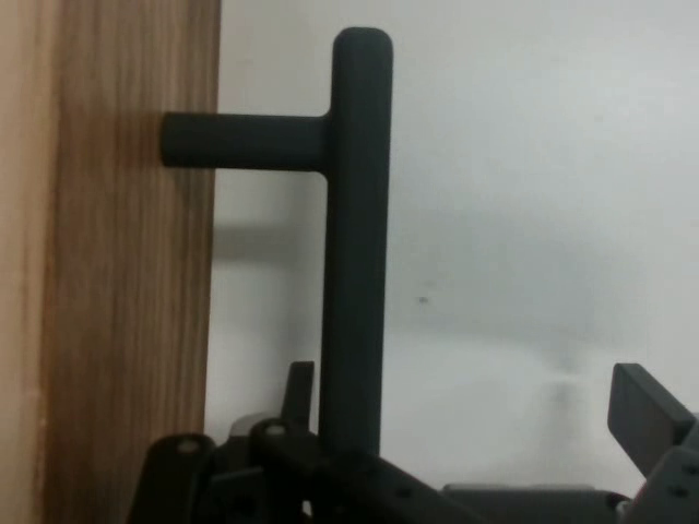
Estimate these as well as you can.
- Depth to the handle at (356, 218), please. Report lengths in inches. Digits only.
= 5
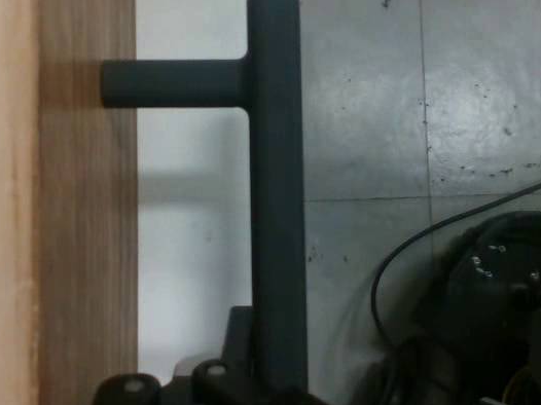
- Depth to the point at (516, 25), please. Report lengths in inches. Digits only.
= 31
